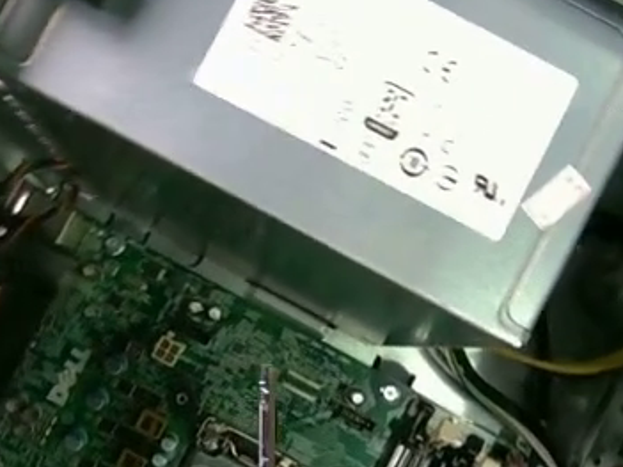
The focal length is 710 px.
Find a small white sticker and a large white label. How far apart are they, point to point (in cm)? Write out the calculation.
Small white sticker: at (567, 190), depth ≈ 16.0 cm
Large white label: at (329, 52), depth ≈ 16.0 cm
Gap in the image plane ≈ 6.3 cm
Depth gap = 16.0 − 16.0 = 0.0 cm
Total distance = √(gap in the image plane² + depth gap²) = √(6.3² + 0.0²) = 6.3 cm
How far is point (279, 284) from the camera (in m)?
0.271
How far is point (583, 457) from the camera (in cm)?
30.5
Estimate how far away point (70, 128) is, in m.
0.179
